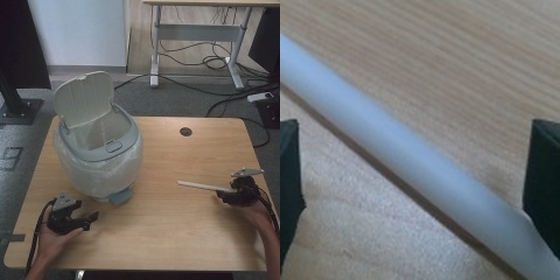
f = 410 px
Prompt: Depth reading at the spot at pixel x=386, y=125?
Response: 11.8 centimetres

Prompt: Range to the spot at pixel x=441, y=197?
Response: 11.3 centimetres

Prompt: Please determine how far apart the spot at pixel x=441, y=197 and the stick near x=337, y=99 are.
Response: 4.1 centimetres

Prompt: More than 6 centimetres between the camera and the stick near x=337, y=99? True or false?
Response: True

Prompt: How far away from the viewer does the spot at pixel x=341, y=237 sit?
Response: 11.1 centimetres

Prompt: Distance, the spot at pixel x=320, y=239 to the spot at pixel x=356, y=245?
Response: 1.0 centimetres

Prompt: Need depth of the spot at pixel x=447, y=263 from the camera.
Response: 11.2 centimetres

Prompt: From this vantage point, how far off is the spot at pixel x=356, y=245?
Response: 11.1 centimetres

